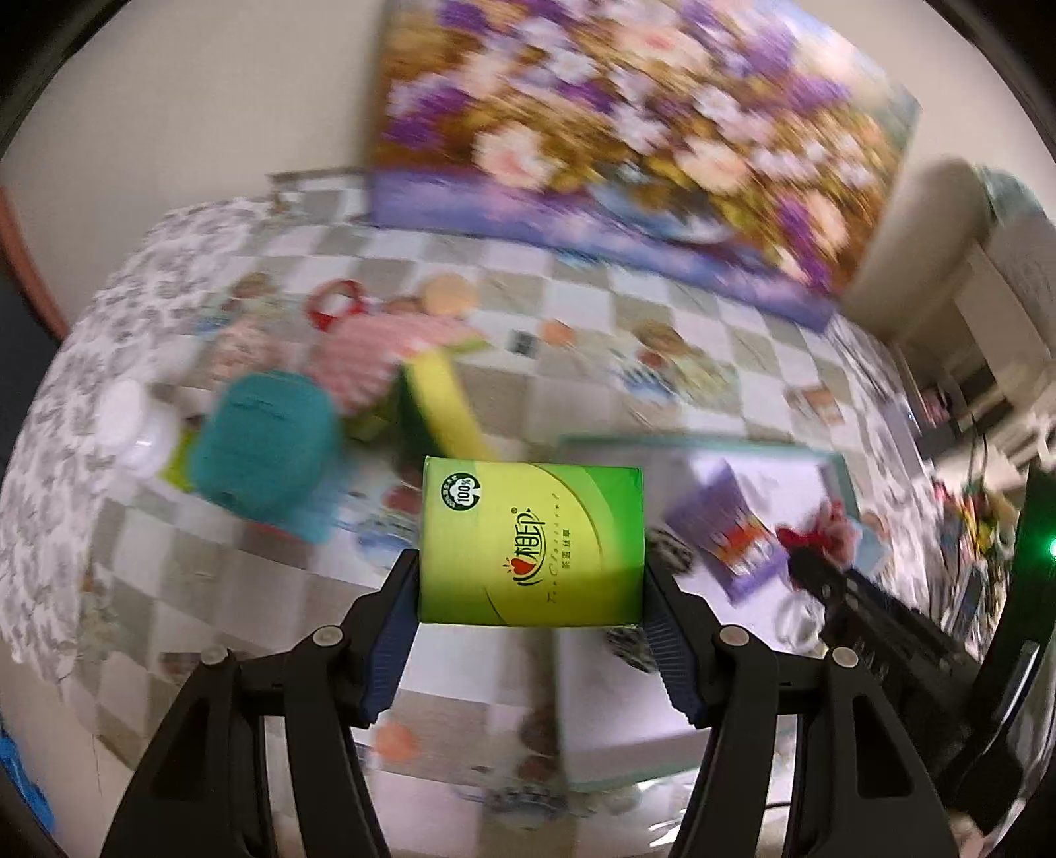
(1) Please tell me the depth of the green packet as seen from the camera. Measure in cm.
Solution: 10.6 centimeters
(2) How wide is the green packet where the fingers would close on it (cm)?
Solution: 6.2 centimeters
